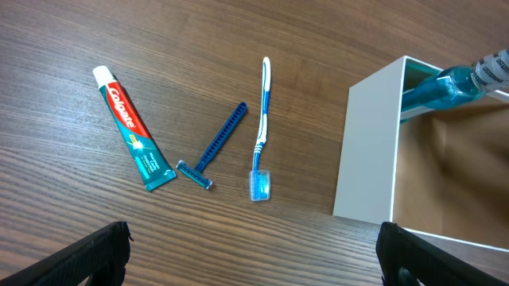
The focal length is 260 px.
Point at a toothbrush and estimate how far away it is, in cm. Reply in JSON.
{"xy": [262, 119], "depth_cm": 32.7}
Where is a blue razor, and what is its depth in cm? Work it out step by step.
Location: (216, 144)
Edges: (191, 178), (245, 103)
Apparent size = √((245 − 191)² + (178 − 103)²) = 92 px
Real size ≈ 11.1 cm
Depth = focal length × real size ÷ apparent size = 260 × 11.1 ÷ 92 = 31.4 cm
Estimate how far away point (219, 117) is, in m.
0.320
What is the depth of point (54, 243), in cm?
25.7
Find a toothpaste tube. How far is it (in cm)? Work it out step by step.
Location: (131, 128)
Edges: (103, 66), (162, 183)
Apparent size = √((162 − 103)² + (183 − 66)²) = 131 px
Real size ≈ 14.4 cm
Depth = focal length × real size ÷ apparent size = 260 × 14.4 ÷ 131 = 28.6 cm
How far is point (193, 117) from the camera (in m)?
0.312
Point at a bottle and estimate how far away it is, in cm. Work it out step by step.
Location: (433, 86)
Edges: (450, 68), (462, 103)
Apparent size = √((462 − 450)² + (103 − 68)²) = 37 px
Real size ≈ 3.7 cm
Depth = focal length × real size ÷ apparent size = 260 × 3.7 ÷ 37 = 26.0 cm
